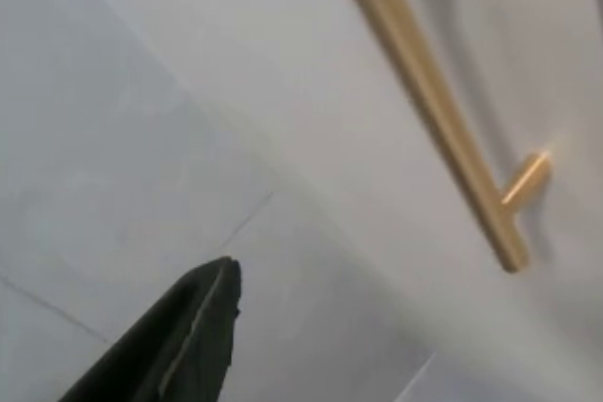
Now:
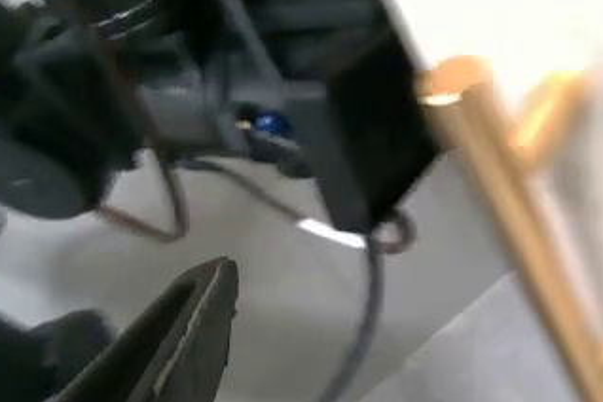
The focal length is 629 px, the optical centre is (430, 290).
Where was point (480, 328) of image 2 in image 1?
out of view
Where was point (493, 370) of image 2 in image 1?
out of view
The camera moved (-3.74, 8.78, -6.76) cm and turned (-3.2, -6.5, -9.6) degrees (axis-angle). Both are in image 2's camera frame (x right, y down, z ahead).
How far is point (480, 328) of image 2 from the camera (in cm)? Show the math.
In image 1: out of view, so can't triangulate
Depth ≈ 93.6 cm
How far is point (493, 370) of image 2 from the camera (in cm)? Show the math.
In image 1: out of view, so can't triangulate
Depth ≈ 89.3 cm
